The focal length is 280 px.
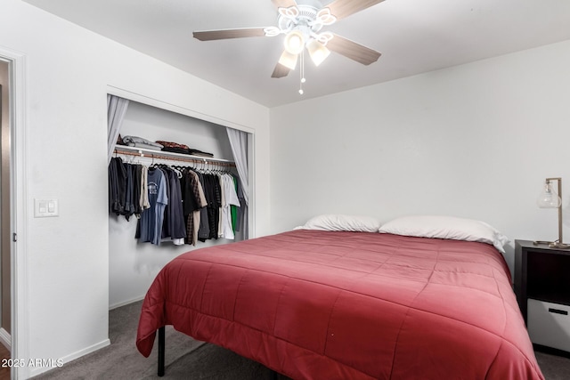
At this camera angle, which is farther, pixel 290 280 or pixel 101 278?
pixel 101 278

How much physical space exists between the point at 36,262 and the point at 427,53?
351 cm

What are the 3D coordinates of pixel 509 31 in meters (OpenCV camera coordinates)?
(1.78, -1.25, 2.17)

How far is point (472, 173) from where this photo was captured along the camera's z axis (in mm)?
2686

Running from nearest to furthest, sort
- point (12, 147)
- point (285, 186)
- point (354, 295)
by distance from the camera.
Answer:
point (354, 295)
point (12, 147)
point (285, 186)

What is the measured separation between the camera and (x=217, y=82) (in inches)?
124

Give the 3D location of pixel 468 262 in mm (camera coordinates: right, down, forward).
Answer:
(1048, 418, 1575)

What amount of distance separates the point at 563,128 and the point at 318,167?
2338 millimetres

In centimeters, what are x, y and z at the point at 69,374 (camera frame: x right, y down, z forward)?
(-142, 121, 181)

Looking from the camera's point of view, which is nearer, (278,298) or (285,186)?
(278,298)

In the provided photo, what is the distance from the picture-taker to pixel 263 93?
3535 mm

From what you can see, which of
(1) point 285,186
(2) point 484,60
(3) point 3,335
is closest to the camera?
(3) point 3,335

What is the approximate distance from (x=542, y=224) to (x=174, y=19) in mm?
3436

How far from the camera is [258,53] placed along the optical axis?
251 centimetres

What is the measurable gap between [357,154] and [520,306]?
6.73 feet

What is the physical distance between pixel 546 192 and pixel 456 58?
4.65 feet

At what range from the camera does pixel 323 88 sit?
132 inches

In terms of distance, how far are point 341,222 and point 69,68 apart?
8.96 ft

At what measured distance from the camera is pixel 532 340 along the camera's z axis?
2.06 m

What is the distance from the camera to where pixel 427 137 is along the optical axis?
2922 mm

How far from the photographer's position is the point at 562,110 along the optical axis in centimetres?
233

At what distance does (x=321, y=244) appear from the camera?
222 centimetres

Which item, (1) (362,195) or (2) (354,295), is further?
(1) (362,195)
